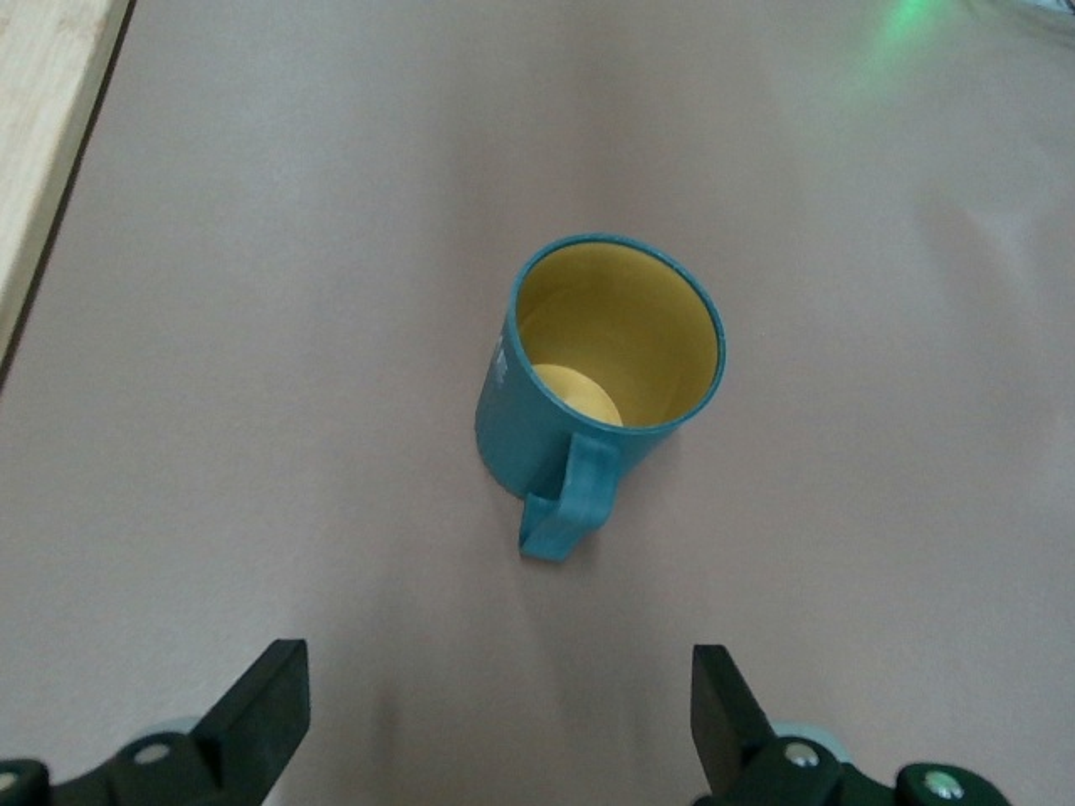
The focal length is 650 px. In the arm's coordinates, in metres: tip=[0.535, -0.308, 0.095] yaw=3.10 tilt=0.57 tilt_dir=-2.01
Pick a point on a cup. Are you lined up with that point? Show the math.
Cup: pixel (595, 378)
Going straight down, the gripper lands at: (456, 675)
Error right in the picture: about 0.061 m
Error up in the picture: about 0.133 m
Picture right, in the arm's axes = (cos(yaw), sin(yaw)) = (cos(3.10), sin(3.10)) = (-0.999, 0.042)
Picture up, in the arm's axes = (-sin(yaw), cos(yaw)) = (-0.042, -0.999)
Move = error right * picture right + error up * picture up = 0.061 * (-0.999, 0.042) + 0.133 * (-0.042, -0.999) = (-0.067, -0.130) m
New position = tip + move = (0.535, -0.308) + (-0.067, -0.130) = (0.468, -0.438) m
Length of the move = sqrt((-0.067)^2 + (-0.130)^2) = 0.146 m
Lined up (within 0.02 m)? 0.146 >= 0.02, so no
